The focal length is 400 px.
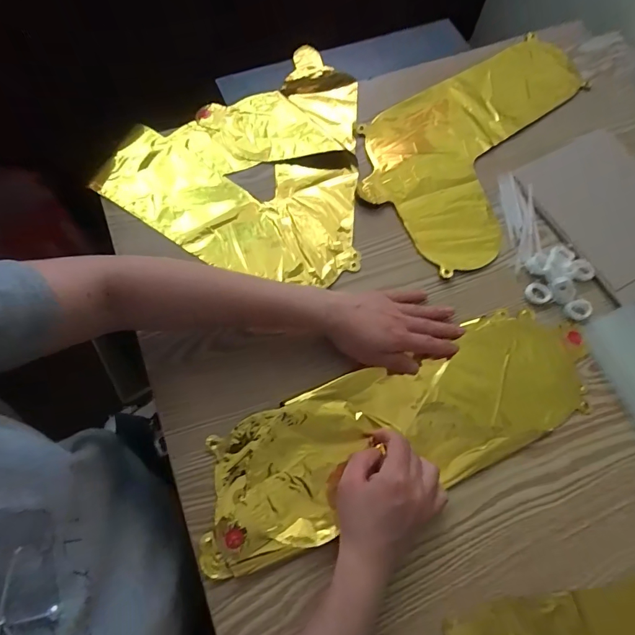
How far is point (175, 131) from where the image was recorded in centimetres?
52.9

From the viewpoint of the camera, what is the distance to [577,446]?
407mm

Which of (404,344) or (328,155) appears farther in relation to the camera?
(328,155)

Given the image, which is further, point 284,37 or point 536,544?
point 284,37

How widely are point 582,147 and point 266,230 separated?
1.468 ft

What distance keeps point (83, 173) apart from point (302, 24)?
0.678m

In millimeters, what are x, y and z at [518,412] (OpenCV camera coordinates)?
(205, 97, 413)

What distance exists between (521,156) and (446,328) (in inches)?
11.31

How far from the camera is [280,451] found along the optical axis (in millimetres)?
383

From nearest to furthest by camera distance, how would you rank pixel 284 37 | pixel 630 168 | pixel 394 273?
pixel 394 273 < pixel 630 168 < pixel 284 37

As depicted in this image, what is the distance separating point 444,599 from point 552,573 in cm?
10.0

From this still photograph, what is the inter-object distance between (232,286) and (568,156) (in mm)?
489

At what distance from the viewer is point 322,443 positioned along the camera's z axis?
39.0 centimetres

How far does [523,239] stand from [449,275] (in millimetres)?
115

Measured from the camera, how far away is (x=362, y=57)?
25.77 inches

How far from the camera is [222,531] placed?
0.352 m

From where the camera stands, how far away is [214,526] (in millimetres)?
357

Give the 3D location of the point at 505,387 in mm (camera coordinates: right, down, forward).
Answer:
(196, 73, 421)

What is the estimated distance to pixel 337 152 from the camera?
513 millimetres

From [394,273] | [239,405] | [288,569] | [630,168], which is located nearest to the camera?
[288,569]

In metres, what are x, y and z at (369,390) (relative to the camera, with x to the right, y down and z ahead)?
(0.053, 0.075, 0.413)

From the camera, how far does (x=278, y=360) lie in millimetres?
422

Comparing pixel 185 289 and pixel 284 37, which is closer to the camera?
pixel 185 289
